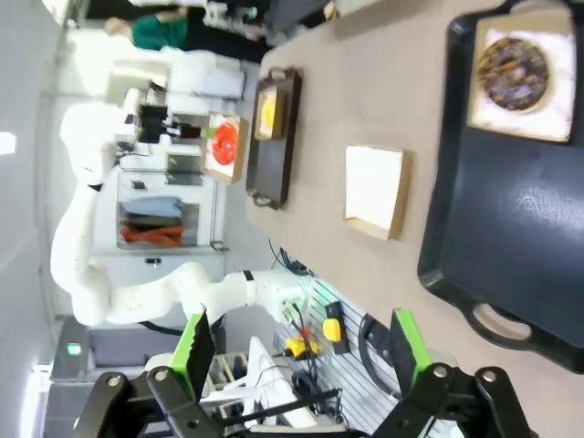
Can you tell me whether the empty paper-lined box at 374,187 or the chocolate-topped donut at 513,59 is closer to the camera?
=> Looks like the chocolate-topped donut.
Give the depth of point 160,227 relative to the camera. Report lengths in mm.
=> Around 3850 millimetres.
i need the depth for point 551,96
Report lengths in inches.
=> That's 9.9 inches.
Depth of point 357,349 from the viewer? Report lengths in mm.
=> Approximately 820 millimetres.
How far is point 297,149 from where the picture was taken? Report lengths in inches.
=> About 31.8 inches from the camera.
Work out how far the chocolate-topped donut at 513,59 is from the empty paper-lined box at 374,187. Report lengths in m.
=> Roughly 0.317 metres.
